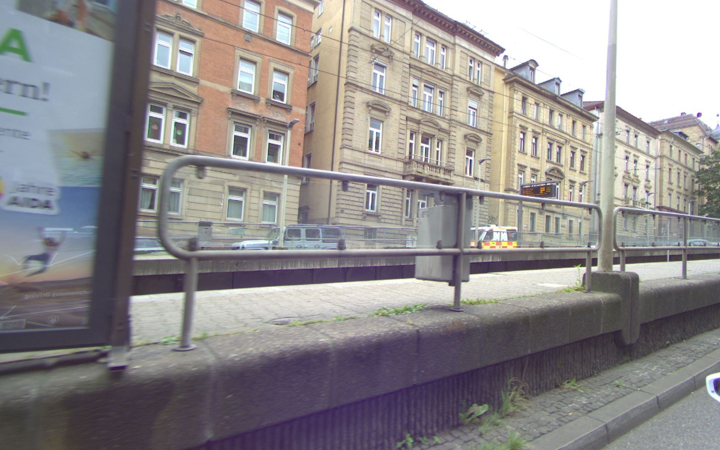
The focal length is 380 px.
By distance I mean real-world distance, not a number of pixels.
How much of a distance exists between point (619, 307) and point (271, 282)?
28.7 feet

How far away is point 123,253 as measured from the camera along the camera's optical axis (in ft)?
5.06

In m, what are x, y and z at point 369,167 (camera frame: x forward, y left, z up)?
(25.19, -0.65, 3.66)

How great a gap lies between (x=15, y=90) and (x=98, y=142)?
336 millimetres

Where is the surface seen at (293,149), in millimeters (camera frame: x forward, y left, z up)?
(22175, 3885, 4288)

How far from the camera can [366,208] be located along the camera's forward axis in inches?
972

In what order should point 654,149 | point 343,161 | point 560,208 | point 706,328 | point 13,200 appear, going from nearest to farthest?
point 13,200 < point 706,328 < point 343,161 < point 560,208 < point 654,149

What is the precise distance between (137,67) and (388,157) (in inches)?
981

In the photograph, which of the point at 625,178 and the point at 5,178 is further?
the point at 625,178

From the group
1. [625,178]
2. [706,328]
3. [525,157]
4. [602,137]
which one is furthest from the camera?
[625,178]

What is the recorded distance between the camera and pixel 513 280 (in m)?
4.59

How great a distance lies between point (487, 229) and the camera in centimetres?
2395

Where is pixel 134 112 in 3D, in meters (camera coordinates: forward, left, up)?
(1.64, 0.98, 0.47)

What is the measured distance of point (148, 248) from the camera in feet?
5.41

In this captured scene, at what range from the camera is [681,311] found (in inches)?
201

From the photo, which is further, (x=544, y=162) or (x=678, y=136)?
(x=678, y=136)

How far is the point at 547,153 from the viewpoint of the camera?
37.7m

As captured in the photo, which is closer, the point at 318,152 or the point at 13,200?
the point at 13,200

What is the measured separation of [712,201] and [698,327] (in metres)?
67.2

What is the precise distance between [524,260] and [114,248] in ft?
60.9

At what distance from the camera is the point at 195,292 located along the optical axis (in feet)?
31.8

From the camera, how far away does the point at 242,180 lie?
2046 centimetres

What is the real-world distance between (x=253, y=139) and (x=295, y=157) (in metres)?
2.61
